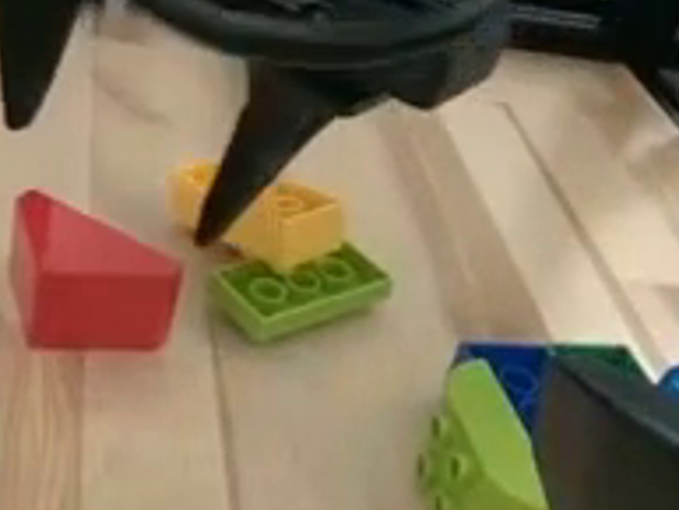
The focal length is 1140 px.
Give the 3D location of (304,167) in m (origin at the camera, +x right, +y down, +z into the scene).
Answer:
(-0.017, -0.040, 0.514)

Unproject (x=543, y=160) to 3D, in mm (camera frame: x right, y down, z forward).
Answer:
(97, -47, 576)

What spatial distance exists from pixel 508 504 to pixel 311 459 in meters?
0.07

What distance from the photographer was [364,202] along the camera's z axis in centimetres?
50.3

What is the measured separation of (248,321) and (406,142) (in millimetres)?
188

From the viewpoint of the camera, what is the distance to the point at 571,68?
681 mm

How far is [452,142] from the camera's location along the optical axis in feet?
1.86

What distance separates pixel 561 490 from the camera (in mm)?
106

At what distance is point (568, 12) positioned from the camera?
2.299 feet

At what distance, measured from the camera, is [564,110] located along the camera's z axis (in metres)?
0.63

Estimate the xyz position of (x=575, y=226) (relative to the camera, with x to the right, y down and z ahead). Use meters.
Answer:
(0.103, -0.013, 0.529)

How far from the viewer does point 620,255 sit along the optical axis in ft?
1.70

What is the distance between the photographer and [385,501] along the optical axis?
357 mm

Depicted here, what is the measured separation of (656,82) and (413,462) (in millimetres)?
389

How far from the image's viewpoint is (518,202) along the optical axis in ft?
1.76

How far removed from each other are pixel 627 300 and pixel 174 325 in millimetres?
195
